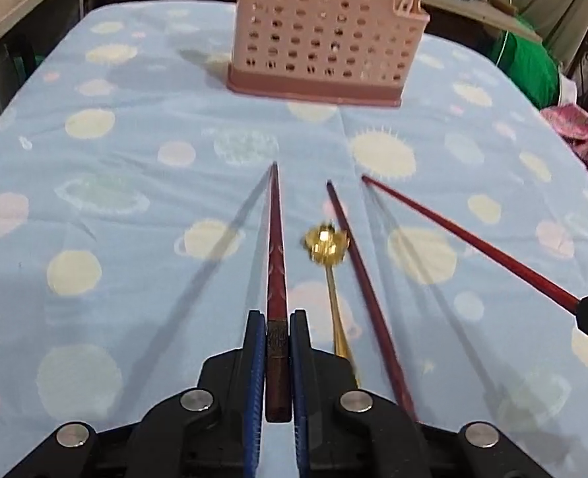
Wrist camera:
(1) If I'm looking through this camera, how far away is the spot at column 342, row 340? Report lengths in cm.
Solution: 22.6 centimeters or so.
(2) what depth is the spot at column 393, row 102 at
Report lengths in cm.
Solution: About 41.0 centimeters.
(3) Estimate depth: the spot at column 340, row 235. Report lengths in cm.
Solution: Depth: 26.7 centimeters.
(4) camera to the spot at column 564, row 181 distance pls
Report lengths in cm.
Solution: Roughly 39.1 centimeters.
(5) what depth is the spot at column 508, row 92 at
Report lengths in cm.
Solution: 53.1 centimeters from the camera.
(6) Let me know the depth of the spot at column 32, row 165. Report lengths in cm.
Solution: Looks like 26.4 centimeters.
